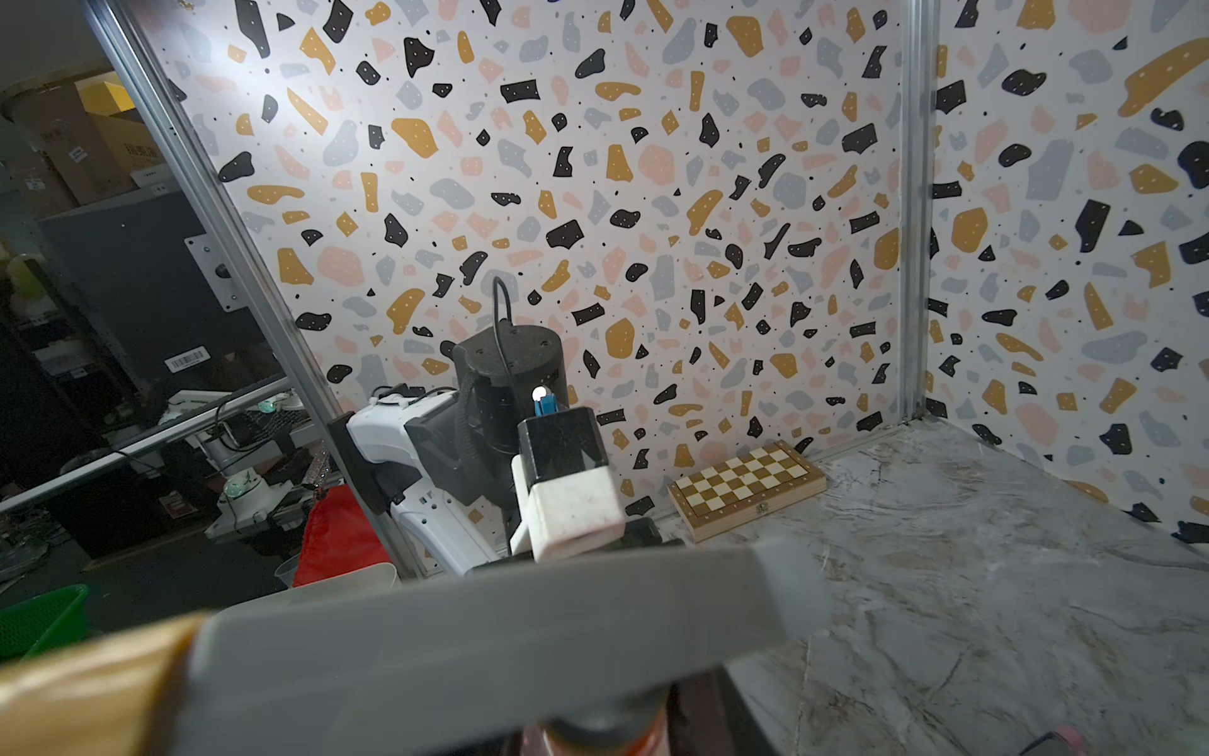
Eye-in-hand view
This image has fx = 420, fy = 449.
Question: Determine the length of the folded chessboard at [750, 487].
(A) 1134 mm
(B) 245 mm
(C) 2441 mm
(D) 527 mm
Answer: (B) 245 mm

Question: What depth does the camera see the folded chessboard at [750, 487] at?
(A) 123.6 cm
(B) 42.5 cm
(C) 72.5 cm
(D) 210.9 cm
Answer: (C) 72.5 cm

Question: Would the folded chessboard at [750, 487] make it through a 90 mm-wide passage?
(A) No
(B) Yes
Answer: (A) No

